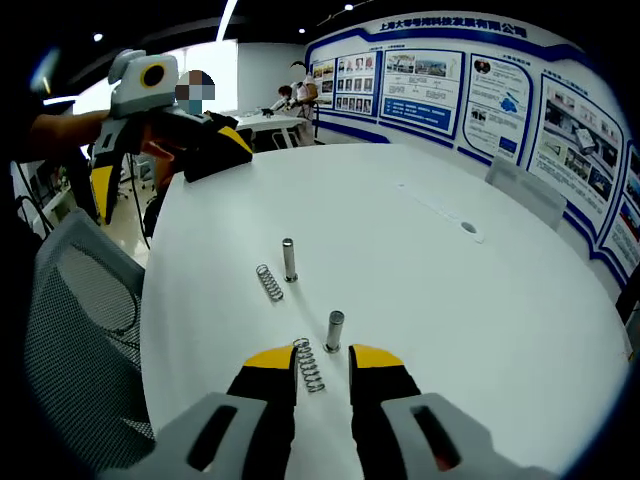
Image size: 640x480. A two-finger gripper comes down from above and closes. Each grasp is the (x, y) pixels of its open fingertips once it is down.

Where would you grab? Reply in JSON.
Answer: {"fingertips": [[267, 262], [312, 262]]}

